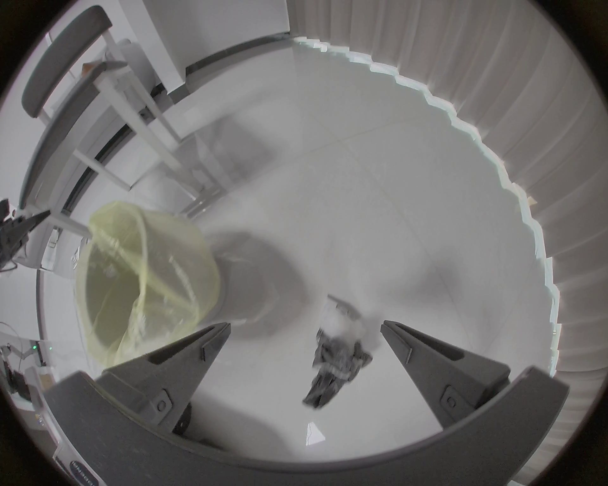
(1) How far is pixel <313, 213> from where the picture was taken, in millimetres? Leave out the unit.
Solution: 407
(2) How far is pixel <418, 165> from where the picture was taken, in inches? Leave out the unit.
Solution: 17.0
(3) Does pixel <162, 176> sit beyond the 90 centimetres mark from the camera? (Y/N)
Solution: N.
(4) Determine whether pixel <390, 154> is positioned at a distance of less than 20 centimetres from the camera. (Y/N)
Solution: N.
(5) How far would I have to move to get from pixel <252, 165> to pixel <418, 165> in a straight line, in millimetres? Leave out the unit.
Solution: 527
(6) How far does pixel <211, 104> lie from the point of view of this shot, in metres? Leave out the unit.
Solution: 0.623
